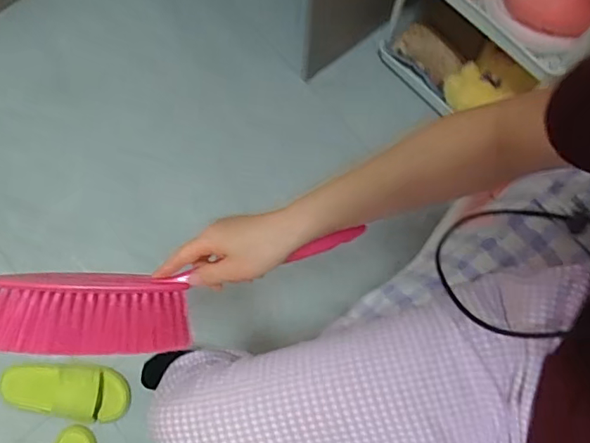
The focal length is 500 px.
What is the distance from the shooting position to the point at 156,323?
0.48 meters

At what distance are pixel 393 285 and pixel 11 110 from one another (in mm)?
1052

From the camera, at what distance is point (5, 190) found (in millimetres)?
1166

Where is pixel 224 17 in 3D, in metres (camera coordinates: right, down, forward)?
(-0.192, -0.557, 1.350)

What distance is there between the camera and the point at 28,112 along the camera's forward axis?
119.6cm

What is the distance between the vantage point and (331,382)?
457 mm

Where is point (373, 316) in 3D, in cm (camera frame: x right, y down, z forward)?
(9.2, 11.2, 59.3)

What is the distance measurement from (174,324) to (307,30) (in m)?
1.04

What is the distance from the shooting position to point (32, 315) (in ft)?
1.47

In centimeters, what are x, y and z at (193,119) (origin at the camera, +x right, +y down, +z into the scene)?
(-28.0, -28.1, 135.3)

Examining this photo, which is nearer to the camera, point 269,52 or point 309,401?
point 309,401

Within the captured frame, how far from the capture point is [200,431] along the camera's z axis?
465 millimetres

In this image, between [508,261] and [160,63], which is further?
[160,63]

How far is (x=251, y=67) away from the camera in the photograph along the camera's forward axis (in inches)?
52.19

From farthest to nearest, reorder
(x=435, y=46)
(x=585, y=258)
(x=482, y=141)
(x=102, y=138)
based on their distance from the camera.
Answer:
(x=102, y=138) → (x=435, y=46) → (x=585, y=258) → (x=482, y=141)

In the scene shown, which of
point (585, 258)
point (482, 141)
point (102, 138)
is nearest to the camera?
point (482, 141)

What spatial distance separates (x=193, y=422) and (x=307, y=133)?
96.5 cm

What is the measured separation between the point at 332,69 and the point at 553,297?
926mm

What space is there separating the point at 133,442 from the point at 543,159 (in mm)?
906

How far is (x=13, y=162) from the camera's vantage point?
1.18m

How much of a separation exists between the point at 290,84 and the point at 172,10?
1.377ft

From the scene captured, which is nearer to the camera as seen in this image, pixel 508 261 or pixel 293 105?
pixel 508 261

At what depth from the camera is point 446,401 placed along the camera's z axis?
0.45 metres
